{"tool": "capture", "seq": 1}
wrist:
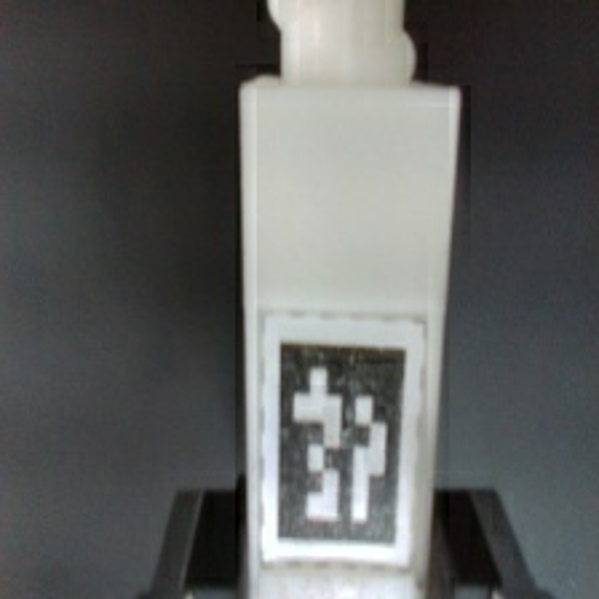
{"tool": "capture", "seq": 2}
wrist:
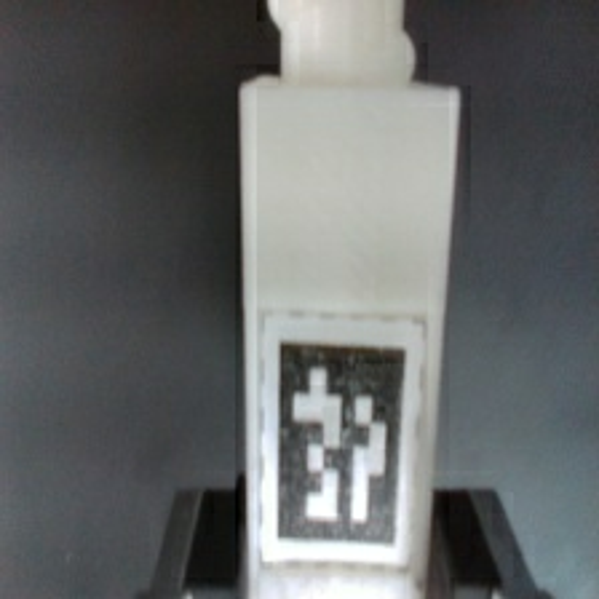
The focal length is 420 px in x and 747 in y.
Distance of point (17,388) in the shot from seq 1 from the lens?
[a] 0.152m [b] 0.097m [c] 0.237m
b

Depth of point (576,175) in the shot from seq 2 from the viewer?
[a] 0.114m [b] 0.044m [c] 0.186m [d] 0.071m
a

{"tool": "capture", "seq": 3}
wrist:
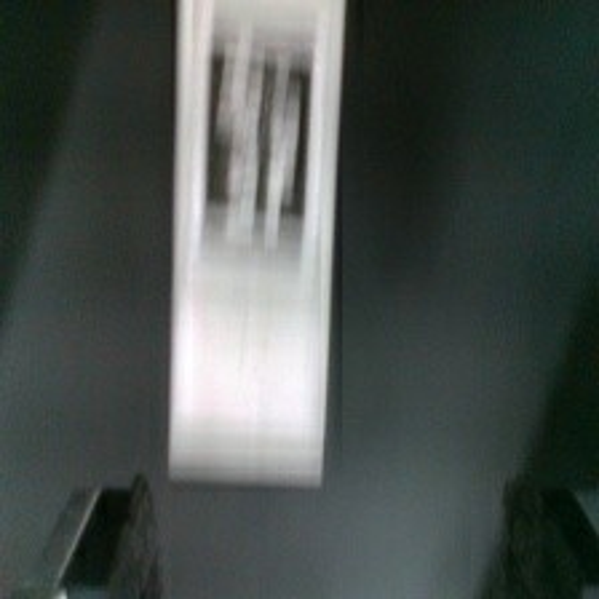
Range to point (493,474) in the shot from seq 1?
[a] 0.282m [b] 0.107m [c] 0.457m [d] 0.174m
b

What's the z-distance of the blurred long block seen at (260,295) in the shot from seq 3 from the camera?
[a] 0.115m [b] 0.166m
a

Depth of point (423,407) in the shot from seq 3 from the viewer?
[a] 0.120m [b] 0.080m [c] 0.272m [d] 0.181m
a

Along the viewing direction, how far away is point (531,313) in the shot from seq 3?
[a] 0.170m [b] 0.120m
b

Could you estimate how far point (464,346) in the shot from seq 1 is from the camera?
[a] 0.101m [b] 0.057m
a

